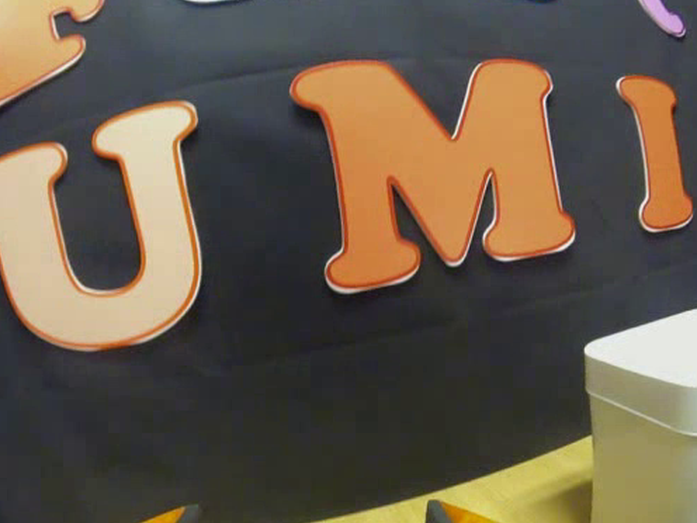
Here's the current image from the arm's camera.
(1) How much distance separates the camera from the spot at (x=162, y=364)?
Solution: 16.6 in
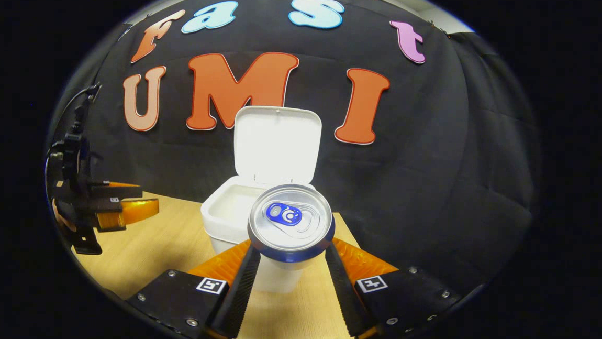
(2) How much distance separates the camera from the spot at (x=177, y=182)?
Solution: 22.8 in
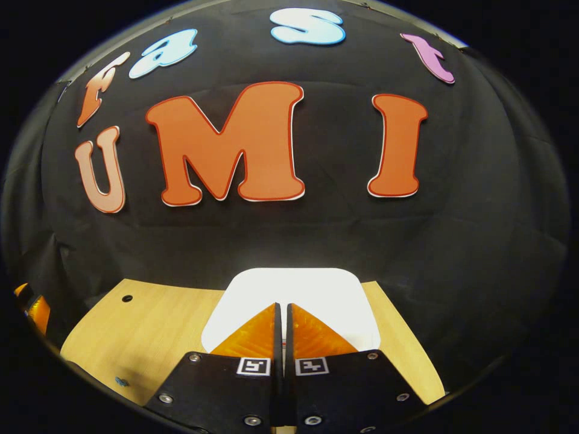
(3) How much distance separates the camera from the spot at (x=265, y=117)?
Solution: 13.6 in
